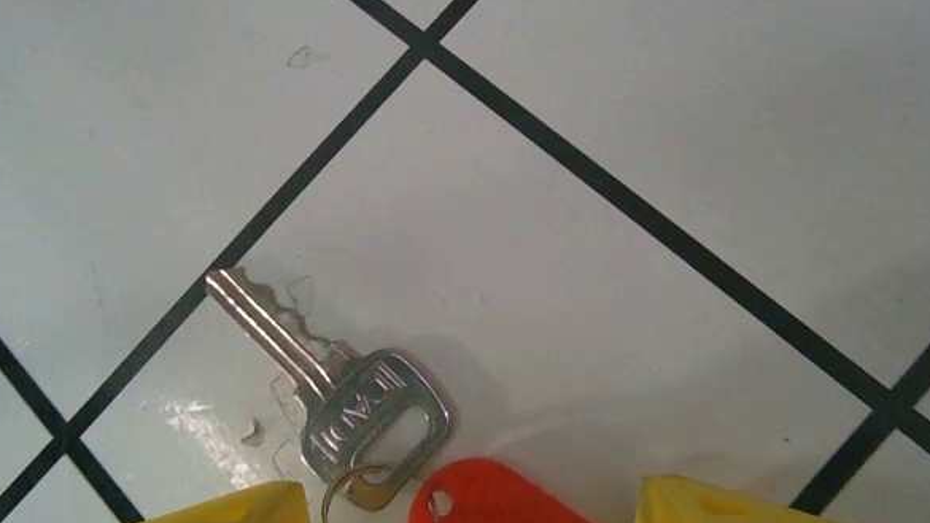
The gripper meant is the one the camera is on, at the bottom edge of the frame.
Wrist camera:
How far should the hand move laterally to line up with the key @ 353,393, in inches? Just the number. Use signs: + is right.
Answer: -0.8
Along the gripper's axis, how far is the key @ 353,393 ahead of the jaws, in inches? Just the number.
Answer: 0.8
